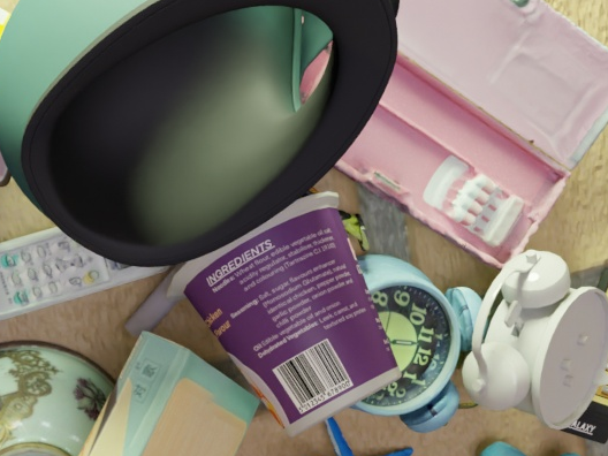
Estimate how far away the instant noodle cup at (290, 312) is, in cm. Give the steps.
Endpoints: (248, 235), (358, 402)
True size ≈ 12.8 cm
Apparent size = √((358 - 248)² + (402 - 235)²) = 200 px
Focal length ≈ 1060 px
Depth = focal length × true size / apparent size = 1060 × 12.8 / 200 = 67.8 cm
